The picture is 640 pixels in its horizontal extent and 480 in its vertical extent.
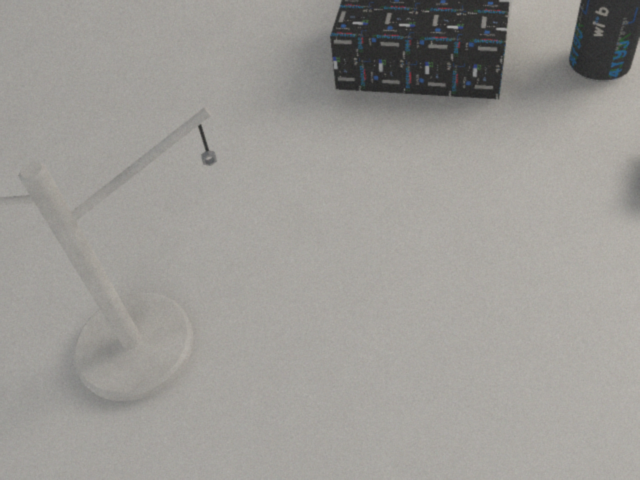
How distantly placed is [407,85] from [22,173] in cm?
46.1

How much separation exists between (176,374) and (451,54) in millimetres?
425

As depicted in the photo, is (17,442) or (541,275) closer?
(17,442)

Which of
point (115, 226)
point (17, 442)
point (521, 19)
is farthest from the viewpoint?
point (521, 19)

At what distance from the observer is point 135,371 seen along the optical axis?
614 millimetres

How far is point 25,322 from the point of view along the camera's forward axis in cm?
67.4

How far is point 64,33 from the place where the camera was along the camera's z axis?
0.95 meters

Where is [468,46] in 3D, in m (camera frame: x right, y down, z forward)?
(0.152, -0.198, 0.749)

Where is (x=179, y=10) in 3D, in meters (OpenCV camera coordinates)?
(-0.184, -0.301, 0.960)

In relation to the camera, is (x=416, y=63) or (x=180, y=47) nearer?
(x=416, y=63)

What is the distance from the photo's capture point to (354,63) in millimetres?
796

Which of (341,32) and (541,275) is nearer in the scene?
(541,275)

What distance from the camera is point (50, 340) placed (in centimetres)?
65.9

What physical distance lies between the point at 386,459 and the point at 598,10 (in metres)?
0.49

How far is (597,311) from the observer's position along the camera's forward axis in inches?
24.47

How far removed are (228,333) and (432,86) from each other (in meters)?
0.36

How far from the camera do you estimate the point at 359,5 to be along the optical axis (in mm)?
802

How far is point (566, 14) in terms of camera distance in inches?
34.43

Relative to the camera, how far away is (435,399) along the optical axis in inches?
23.10

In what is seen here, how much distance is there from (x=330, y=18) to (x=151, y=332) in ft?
1.58

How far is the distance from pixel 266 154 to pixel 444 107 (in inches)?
7.88

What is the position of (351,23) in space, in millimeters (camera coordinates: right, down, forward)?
(34, -231, 783)

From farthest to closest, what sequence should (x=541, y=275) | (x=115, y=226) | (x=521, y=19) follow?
(x=521, y=19), (x=115, y=226), (x=541, y=275)
